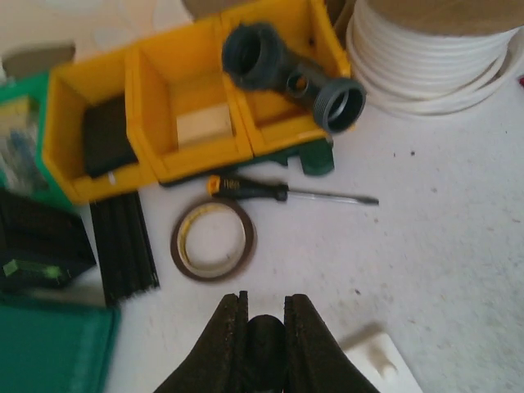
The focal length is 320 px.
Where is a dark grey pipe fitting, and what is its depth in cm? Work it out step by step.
Pixel: (286, 70)
Endpoints: (226, 37), (355, 121)
Span in the image = sqrt((355 - 226)^2 + (121 - 37)^2) = 154 px
Real span ≈ 15.5 cm
Distance from the camera = focal length * real span / span in the image = 320 * 15.5 / 154 = 32.2 cm
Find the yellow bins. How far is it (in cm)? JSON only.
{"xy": [188, 123], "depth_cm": 43.6}
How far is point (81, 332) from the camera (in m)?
0.33
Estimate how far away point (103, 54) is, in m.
0.41
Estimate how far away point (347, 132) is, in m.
0.39
